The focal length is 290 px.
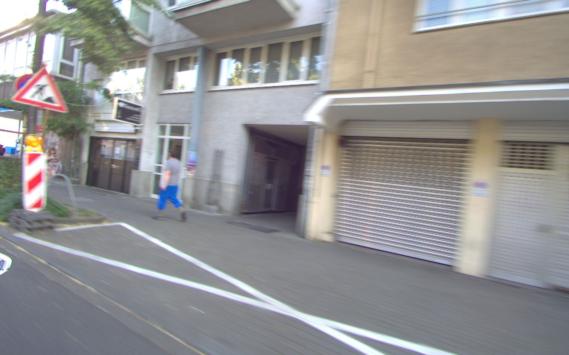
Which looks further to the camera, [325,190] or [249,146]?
[249,146]

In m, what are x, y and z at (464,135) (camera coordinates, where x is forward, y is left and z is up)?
(5.99, -3.66, 1.00)

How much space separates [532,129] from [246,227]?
658 centimetres

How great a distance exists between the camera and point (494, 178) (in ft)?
18.5

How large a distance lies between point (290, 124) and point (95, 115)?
10.1 meters

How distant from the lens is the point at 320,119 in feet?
21.0

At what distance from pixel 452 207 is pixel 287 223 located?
4.76 metres

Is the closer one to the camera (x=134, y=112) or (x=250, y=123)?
(x=250, y=123)

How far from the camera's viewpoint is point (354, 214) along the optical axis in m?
7.36

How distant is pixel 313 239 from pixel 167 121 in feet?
24.9

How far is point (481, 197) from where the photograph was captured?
568cm

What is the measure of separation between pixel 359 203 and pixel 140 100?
9721 mm

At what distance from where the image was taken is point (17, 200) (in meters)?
6.34

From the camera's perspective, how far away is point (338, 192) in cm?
761

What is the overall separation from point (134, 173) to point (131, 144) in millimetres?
1706

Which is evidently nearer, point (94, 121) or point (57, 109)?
point (57, 109)

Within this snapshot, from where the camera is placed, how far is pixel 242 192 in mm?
9794

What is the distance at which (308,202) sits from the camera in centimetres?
743

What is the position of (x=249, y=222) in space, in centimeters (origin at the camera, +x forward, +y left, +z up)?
(880, 110, -108)

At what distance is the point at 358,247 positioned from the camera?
23.7 feet

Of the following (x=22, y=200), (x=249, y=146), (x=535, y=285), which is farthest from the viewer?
(x=249, y=146)

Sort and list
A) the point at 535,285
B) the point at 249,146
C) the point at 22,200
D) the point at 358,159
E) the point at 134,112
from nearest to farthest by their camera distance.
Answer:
the point at 535,285
the point at 22,200
the point at 358,159
the point at 249,146
the point at 134,112

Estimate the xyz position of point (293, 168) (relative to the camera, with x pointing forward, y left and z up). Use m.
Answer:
(13.80, -0.37, 0.78)
